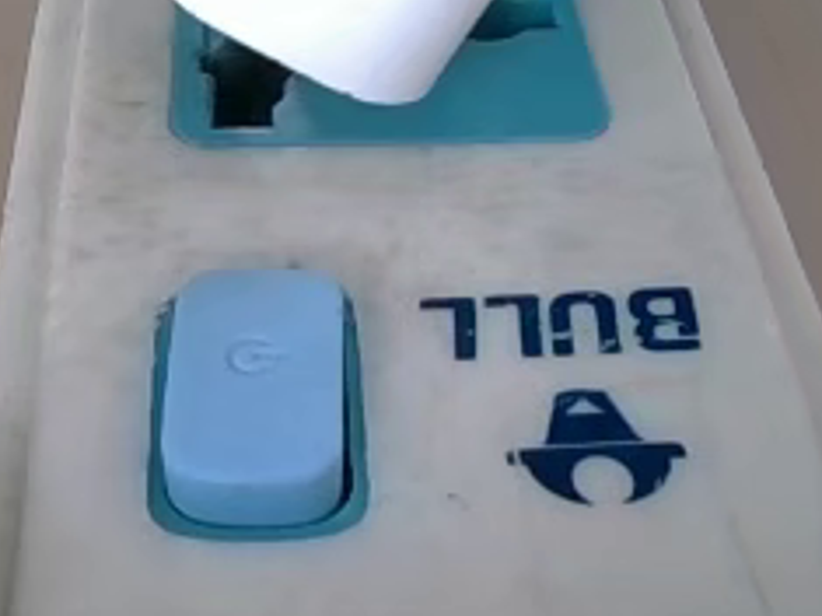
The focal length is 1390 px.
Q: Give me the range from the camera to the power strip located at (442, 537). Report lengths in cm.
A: approximately 7.8 cm
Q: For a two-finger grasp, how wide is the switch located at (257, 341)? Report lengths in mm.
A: approximately 11 mm
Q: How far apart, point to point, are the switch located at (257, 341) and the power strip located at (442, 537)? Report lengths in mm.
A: approximately 16 mm
